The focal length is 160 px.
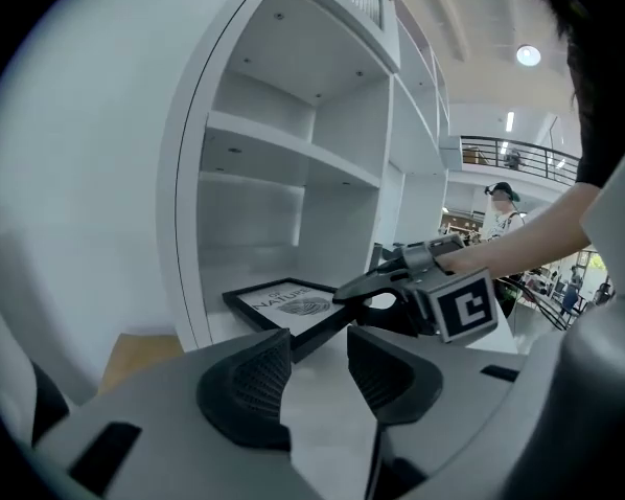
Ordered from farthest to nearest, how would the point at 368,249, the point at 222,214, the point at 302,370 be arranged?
the point at 222,214, the point at 368,249, the point at 302,370

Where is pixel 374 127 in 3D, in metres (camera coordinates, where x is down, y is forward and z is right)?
(-0.240, 0.252, 0.120)

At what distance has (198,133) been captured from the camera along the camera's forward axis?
9.0 cm

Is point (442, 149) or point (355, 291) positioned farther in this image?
point (442, 149)

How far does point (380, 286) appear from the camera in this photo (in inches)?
6.94

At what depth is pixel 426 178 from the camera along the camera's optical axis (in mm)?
733

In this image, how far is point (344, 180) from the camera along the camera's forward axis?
0.26 metres

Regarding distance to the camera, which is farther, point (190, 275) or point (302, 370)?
point (302, 370)

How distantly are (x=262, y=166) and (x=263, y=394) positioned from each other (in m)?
0.27

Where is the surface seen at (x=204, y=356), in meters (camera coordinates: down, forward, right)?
(0.046, 0.053, -0.047)

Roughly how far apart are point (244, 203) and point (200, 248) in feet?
0.48

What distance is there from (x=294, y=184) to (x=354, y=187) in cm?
16.1

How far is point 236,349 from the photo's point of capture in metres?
0.06

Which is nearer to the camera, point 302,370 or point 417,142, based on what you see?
point 302,370

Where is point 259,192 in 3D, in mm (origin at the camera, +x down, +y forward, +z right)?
(-143, 376, -132)

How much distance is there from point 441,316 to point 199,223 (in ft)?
1.39

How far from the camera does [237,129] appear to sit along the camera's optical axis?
4.28 inches

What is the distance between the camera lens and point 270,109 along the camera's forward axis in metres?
0.32

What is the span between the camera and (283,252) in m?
0.45

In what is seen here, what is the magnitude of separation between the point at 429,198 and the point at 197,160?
1003 mm

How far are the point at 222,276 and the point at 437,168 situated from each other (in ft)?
3.20

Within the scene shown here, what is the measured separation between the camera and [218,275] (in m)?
0.34

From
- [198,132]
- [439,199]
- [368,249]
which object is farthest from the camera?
[439,199]
